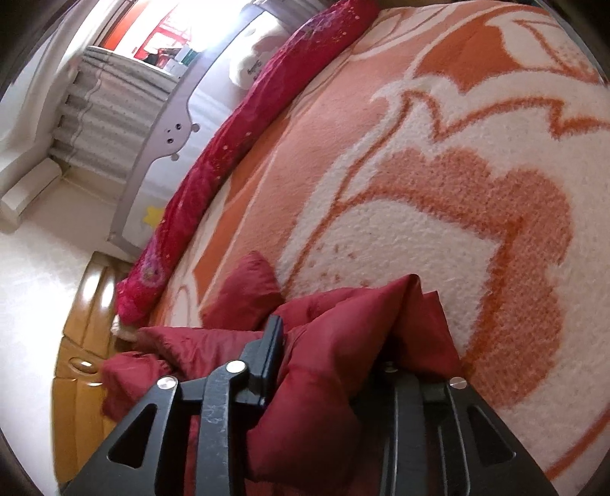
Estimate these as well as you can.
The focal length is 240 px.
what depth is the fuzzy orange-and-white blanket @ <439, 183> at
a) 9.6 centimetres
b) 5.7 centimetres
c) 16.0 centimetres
c
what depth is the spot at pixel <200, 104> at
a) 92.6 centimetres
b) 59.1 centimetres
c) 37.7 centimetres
a
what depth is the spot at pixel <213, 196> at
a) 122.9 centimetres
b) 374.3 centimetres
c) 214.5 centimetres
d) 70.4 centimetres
d
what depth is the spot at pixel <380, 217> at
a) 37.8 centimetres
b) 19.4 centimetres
b
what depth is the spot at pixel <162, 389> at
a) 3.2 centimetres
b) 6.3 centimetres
b
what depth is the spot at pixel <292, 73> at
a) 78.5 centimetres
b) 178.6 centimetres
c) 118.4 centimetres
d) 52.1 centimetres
d
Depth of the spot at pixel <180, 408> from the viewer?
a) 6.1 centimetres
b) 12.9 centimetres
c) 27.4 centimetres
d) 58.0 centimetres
a
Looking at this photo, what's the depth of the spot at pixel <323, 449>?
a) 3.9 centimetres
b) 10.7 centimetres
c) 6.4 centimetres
c
